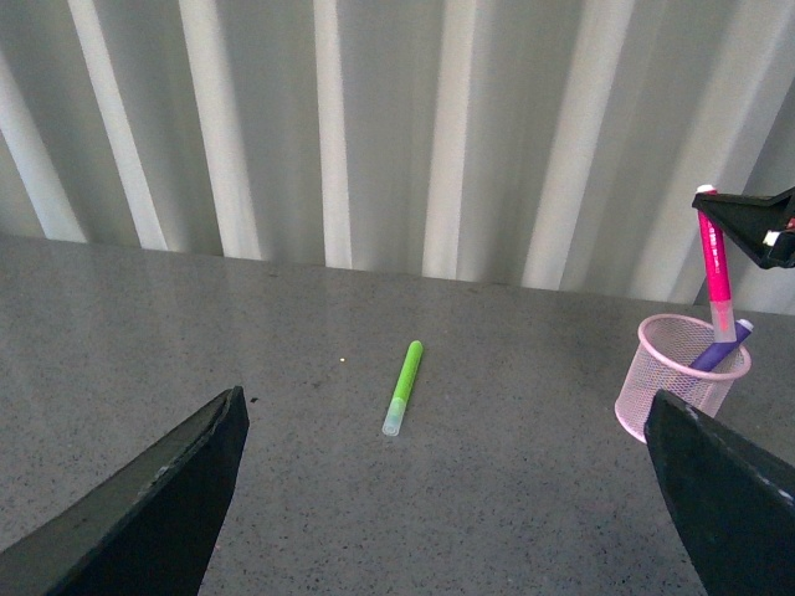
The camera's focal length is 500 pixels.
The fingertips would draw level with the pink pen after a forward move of 25.1 cm.
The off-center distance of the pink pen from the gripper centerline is 22.7 cm right.
